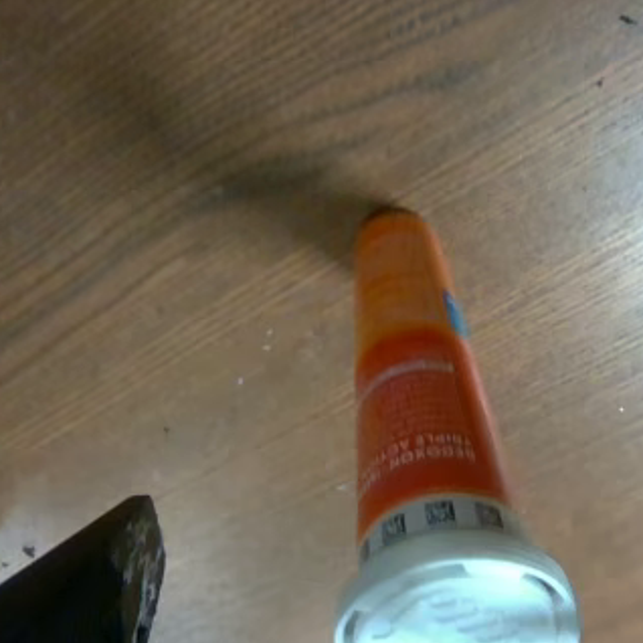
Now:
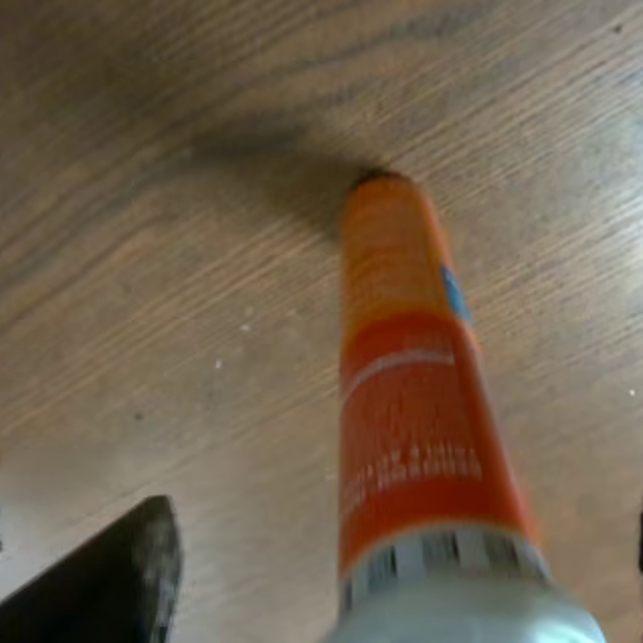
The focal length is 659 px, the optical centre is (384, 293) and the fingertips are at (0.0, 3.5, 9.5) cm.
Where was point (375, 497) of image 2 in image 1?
[387, 476]
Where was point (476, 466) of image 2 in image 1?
[471, 452]
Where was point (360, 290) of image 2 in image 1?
[373, 310]
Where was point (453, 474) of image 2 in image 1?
[452, 457]
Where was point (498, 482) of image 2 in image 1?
[490, 468]
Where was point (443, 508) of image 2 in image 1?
[443, 483]
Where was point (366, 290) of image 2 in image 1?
[378, 310]
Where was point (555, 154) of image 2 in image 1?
[546, 192]
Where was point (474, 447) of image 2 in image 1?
[469, 439]
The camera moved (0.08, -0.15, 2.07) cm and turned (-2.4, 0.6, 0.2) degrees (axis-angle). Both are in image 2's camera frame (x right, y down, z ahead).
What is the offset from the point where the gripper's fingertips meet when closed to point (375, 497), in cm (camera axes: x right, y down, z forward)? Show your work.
Match in image 1: (387, 476)
Lens distortion: small
With the camera's turn undone = (387, 476) rotated by (2.4, -0.6, -0.2) degrees = (381, 447)
Disparity in y = 447 - 497 = -50 px
Pixels from centre = 447 - 293 = 154 px
Depth = (focal length * move down - pixels from centre * move ahead) / disparity = (659 * (-0.15) - 154 * 2.07) / (-50) = (-98.85 - 318.78) / (-50) = -417.63 / (-50) = 8.4 cm
Right of the camera = (x - centre x) * depth / focal length = (375 - 384) * 8.4 / 659 = -0.1 cm
Down from the camera = (y - centre y) * depth / focal length = (497 - 293) * 8.4 / 659 = 2.6 cm
Offset = (right, down, depth) - fingertips = (-0.1, 2.6, 8.4) - (0.0, 3.5, 9.5) = (-0.1, -0.9, -1.1) cm
If I closed now, would that point be between the fingertips? maybe
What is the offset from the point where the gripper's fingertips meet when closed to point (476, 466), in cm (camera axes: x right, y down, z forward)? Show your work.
Match in image 1: (471, 452)
Lens distortion: small
With the camera's turn undone = (471, 452) rotated by (2.4, -0.6, -0.2) degrees = (464, 423)
Disparity in y = 423 - 466 = -43 px
Pixels from centre = 423 - 293 = 130 px
Depth = (focal length * move down - pixels from centre * move ahead) / disparity = (659 * (-0.15) - 130 * 2.07) / (-43) = (-98.85 - 269.1) / (-43) = -367.95 / (-43) = 8.6 cm
Right of the camera = (x - centre x) * depth / focal length = (476 - 384) * 8.6 / 659 = 1.2 cm
Down from the camera = (y - centre y) * depth / focal length = (466 - 293) * 8.6 / 659 = 2.3 cm
Offset = (right, down, depth) - fingertips = (1.2, 2.3, 8.6) - (0.0, 3.5, 9.5) = (1.2, -1.2, -0.9) cm
If I closed now, would that point be between the fingertips? maybe
